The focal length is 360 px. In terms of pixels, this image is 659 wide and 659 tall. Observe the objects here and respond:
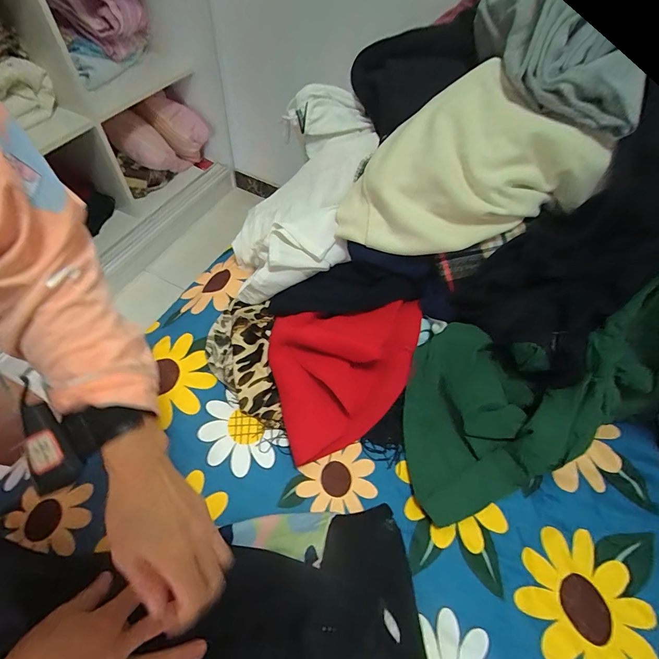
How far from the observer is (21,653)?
28.3 centimetres

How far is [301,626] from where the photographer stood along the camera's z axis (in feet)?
1.08

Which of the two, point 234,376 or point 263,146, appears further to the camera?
point 263,146

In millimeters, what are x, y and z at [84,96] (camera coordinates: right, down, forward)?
(-701, -666, 1025)

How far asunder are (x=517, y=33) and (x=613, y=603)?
69.5 cm

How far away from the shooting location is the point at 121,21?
1.15 m

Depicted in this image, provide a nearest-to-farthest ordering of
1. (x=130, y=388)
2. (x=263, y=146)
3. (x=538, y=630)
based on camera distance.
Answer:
1. (x=130, y=388)
2. (x=538, y=630)
3. (x=263, y=146)

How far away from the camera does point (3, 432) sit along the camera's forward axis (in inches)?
21.61

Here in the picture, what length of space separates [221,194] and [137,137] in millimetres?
409

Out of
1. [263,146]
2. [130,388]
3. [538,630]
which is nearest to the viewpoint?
[130,388]

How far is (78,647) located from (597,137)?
746mm

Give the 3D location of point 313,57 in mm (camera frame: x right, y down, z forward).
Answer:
(-32, -549, 723)

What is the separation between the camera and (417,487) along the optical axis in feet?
1.54

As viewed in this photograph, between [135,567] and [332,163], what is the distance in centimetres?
57.7

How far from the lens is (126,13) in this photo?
1.17m

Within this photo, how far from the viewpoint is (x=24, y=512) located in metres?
0.43

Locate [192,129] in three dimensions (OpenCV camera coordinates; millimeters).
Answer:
(-552, -803, 1438)

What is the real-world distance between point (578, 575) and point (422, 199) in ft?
1.67

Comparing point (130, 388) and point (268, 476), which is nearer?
point (130, 388)

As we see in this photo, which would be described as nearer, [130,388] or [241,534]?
[130,388]

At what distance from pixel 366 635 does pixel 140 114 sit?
5.725 ft

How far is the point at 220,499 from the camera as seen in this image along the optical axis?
444 mm

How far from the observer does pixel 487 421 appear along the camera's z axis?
1.578 feet
